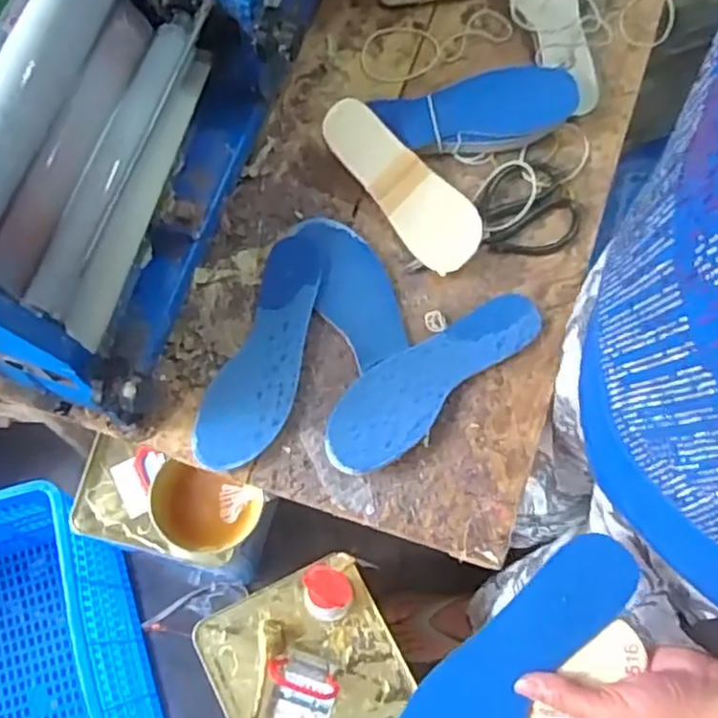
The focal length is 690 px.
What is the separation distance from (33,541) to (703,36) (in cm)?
152.6

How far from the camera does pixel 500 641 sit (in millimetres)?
460

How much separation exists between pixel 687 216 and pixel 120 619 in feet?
3.62

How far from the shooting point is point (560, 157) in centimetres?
73.4

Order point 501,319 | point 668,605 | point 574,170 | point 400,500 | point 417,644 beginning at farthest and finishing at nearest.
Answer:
point 417,644 → point 574,170 → point 501,319 → point 400,500 → point 668,605

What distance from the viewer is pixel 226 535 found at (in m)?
0.87

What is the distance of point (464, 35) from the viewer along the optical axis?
79.2 centimetres

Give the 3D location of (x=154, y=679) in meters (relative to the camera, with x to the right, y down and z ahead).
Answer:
(-0.368, 0.576, 1.141)

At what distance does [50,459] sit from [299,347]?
948 millimetres

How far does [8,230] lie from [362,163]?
13.11 inches

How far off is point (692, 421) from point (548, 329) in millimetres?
371

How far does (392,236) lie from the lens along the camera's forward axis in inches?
27.41

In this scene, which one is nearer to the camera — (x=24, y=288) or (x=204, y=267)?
(x=24, y=288)

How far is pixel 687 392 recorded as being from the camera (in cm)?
29.4

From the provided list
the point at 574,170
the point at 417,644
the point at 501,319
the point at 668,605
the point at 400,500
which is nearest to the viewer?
the point at 668,605

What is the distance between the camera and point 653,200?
316 millimetres

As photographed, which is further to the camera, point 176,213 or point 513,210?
point 513,210

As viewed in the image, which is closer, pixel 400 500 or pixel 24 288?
pixel 24 288

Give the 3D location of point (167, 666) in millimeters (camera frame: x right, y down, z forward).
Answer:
(-355, 568, 1175)

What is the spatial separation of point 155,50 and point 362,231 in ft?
0.79

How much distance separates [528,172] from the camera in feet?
2.35

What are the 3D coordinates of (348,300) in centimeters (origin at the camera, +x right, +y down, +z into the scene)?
(-1.3, -5.1, 66.0)

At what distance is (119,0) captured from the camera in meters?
0.59
